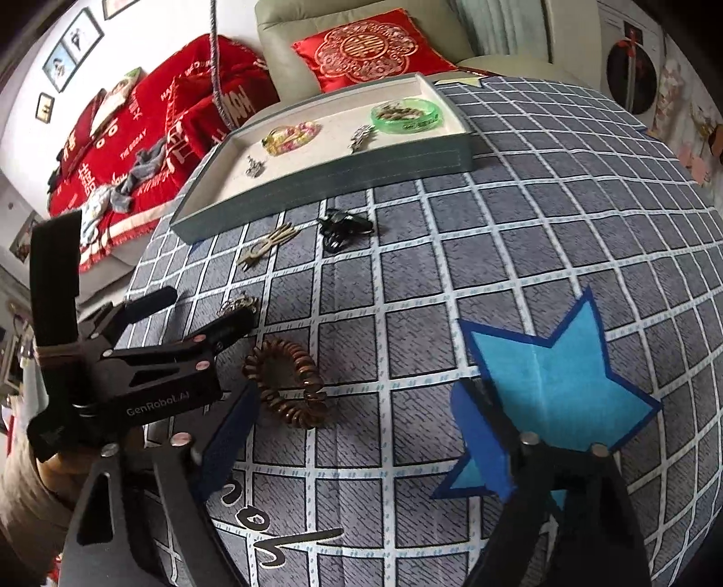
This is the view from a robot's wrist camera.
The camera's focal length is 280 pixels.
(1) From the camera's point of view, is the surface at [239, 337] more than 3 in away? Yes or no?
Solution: Yes.
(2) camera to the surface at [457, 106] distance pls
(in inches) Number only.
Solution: 9.9
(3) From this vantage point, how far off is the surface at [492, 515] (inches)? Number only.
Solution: 3.4
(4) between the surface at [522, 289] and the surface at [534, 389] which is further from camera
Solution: surface at [522, 289]
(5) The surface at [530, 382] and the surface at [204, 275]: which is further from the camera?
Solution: surface at [204, 275]
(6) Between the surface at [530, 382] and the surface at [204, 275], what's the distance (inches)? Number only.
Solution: 10.1
